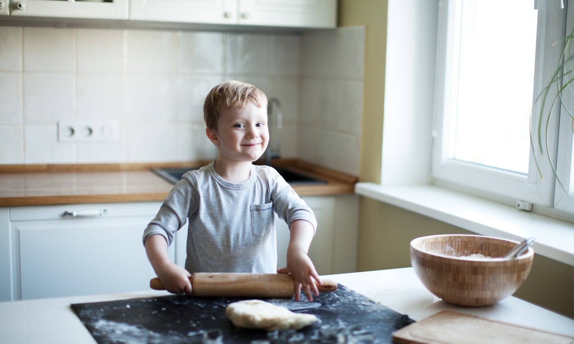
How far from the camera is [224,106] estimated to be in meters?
1.24

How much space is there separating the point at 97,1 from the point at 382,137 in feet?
3.65

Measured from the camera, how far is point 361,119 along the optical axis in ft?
7.37

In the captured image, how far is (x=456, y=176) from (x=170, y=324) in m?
1.35

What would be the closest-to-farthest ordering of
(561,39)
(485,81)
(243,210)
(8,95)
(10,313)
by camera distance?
(10,313), (243,210), (561,39), (485,81), (8,95)

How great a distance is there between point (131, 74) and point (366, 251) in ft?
3.99

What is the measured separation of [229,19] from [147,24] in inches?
13.5

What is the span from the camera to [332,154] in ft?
8.16

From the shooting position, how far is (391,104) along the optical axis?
83.3 inches

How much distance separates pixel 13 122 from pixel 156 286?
156cm

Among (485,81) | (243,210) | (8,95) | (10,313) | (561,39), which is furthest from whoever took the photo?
(8,95)

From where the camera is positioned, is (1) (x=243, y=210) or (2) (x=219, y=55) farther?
(2) (x=219, y=55)

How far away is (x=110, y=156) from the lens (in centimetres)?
248

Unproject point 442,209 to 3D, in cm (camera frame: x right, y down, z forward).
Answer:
(46, 11, 174)

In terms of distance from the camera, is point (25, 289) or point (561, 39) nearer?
point (561, 39)

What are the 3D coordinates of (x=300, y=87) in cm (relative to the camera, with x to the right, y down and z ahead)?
(6, -40, 276)

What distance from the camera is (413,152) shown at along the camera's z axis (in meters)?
2.18

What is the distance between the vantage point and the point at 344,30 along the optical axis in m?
2.34

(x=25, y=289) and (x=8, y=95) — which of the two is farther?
(x=8, y=95)

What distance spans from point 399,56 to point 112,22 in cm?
108

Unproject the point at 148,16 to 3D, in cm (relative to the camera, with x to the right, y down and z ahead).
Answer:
(-50, -56, 210)

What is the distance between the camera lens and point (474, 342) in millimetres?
918

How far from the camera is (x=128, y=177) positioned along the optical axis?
229 centimetres
